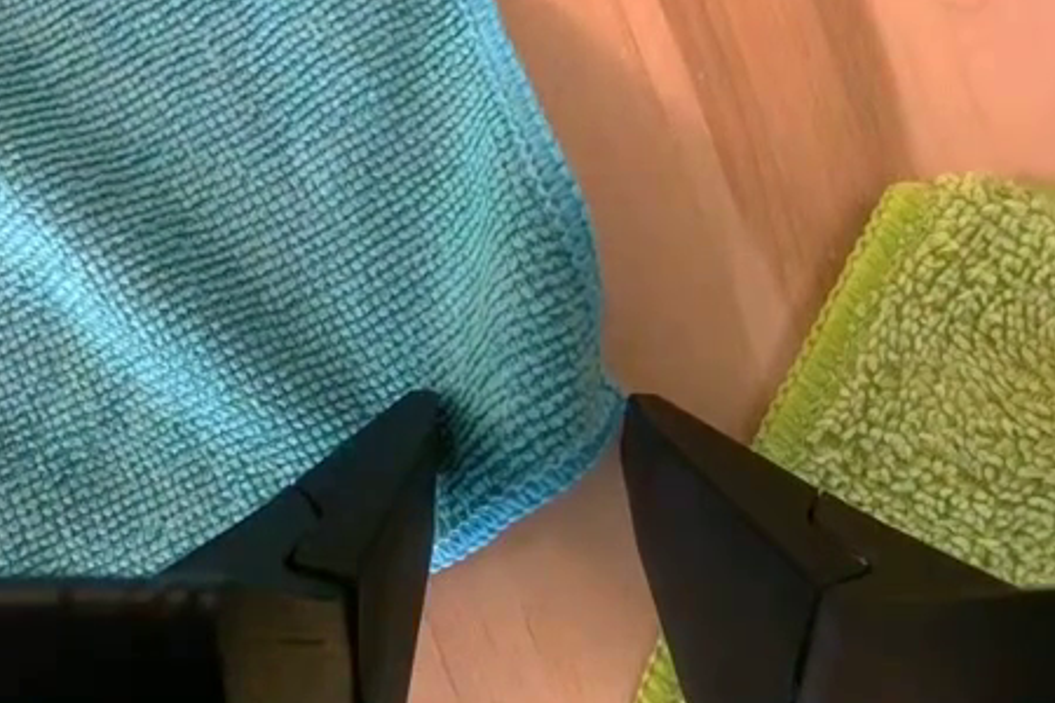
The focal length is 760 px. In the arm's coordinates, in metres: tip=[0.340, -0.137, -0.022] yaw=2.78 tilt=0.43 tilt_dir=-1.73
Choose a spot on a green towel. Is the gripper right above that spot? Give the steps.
Green towel: at (988, 387)
Going straight down, the gripper lands at: (545, 431)
Gap right in the picture ≈ 0.064 m
Gap up in the picture ≈ 0.006 m
Picture right, in the arm's axes = (cos(yaw), sin(yaw)) = (cos(2.78), sin(2.78)) = (-0.935, 0.354)
Picture up, in the arm's axes = (-sin(yaw), cos(yaw)) = (-0.354, -0.935)
Move = gap right × picture right + gap up × picture up = 0.064 × (-0.935, 0.354) + 0.006 × (-0.354, -0.935) = (-0.062, 0.017) m
Target = tip + move = (0.340, -0.137) + (-0.062, 0.017) = (0.278, -0.120) m
Length of the move = √((-0.062)² + 0.017²) = 0.064 m
Lined up (within 0.02 m)? 0.064 ≥ 0.02, so no
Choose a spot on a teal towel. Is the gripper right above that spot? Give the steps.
Teal towel: at (71, 200)
Going straight down, the gripper lands at: (545, 431)
Gap right in the picture ≈ -0.078 m
Gap up in the picture ≈ 0.037 m
Picture right, in the arm's axes = (cos(yaw), sin(yaw)) = (cos(2.78), sin(2.78)) = (-0.935, 0.354)
Picture up, in the arm's axes = (-sin(yaw), cos(yaw)) = (-0.354, -0.935)
Move = gap right × picture right + gap up × picture up = -0.078 × (-0.935, 0.354) + 0.037 × (-0.354, -0.935) = (0.060, -0.062) m
Target = tip + move = (0.340, -0.137) + (0.060, -0.062) = (0.400, -0.199) m
Length of the move = √(0.060² + (-0.062)²) = 0.086 m
Lined up (within 0.02 m)? 0.086 ≥ 0.02, so no
